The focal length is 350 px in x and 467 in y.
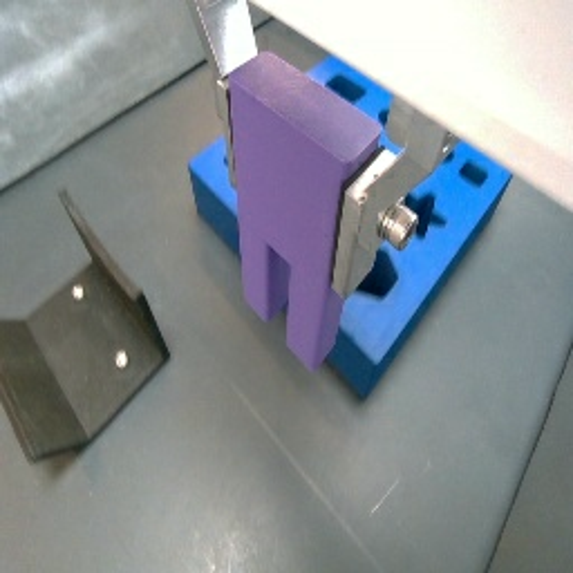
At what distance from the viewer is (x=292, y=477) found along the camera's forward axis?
0.843 ft

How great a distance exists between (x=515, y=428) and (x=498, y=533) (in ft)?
0.211

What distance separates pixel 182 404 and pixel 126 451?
48 millimetres

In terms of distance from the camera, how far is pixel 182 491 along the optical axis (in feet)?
0.833

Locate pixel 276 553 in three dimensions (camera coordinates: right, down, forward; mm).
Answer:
(-2, 136, 236)

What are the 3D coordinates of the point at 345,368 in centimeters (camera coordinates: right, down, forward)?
(5.3, 4.9, 28.1)

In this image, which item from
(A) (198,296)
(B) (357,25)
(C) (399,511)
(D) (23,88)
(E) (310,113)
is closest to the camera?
(B) (357,25)

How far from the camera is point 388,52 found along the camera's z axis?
0.234ft

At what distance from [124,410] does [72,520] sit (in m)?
0.064

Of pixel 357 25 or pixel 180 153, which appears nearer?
pixel 357 25

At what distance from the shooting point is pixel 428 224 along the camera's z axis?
1.079ft

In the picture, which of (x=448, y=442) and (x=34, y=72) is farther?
(x=34, y=72)

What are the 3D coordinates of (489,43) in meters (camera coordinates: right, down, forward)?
(0.035, -0.031, 0.058)

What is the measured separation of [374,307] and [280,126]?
171mm

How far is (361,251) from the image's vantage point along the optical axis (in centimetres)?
12.3

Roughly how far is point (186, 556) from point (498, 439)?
0.782 feet

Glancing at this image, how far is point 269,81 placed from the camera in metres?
0.121

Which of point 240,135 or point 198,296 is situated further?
point 198,296

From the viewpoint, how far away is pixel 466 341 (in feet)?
0.999

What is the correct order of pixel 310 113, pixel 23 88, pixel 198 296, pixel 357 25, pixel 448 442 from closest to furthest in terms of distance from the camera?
1. pixel 357 25
2. pixel 310 113
3. pixel 448 442
4. pixel 198 296
5. pixel 23 88

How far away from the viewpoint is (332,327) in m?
0.169

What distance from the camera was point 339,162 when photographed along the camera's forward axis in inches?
4.14

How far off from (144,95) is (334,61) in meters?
0.255
